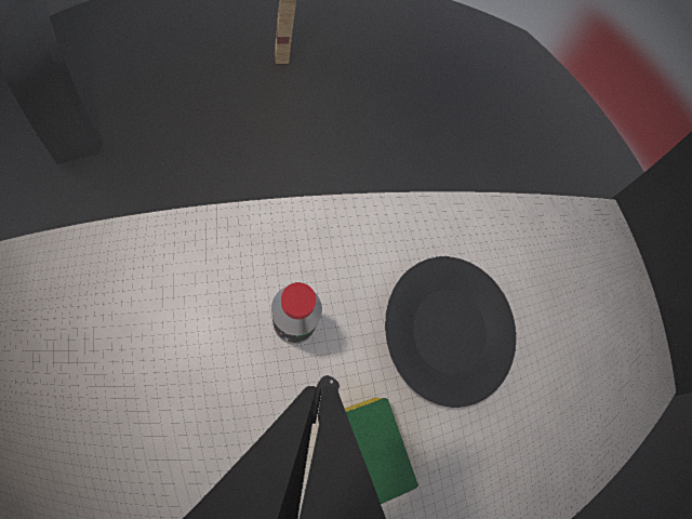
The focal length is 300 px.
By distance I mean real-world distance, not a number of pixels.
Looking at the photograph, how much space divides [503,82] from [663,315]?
2.36m

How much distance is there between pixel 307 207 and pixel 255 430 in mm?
294

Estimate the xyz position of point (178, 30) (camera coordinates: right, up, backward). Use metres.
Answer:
(-1.253, 1.716, -1.571)

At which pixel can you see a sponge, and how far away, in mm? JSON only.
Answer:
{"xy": [382, 448], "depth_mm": 269}

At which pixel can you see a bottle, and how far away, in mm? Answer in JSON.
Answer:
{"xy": [296, 313], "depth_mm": 247}

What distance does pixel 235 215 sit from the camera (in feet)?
1.27

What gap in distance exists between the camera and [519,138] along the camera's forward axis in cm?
171.5

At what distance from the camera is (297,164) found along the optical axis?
3.975ft

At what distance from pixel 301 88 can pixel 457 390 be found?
1595mm

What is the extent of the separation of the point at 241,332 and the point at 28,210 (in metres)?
1.50

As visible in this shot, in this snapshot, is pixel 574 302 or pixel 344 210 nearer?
pixel 344 210

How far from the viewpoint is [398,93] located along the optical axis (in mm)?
1592

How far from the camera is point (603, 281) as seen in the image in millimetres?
500

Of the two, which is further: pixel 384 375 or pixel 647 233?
pixel 647 233

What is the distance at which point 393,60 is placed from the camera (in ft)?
5.84

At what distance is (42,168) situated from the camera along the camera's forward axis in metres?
0.94

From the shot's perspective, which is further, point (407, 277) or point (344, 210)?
point (344, 210)

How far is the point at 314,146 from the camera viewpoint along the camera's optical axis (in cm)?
127.2

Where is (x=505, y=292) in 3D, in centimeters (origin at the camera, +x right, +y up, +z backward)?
(24.8, -5.1, -42.6)

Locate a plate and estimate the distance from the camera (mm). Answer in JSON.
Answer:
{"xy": [450, 332], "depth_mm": 376}
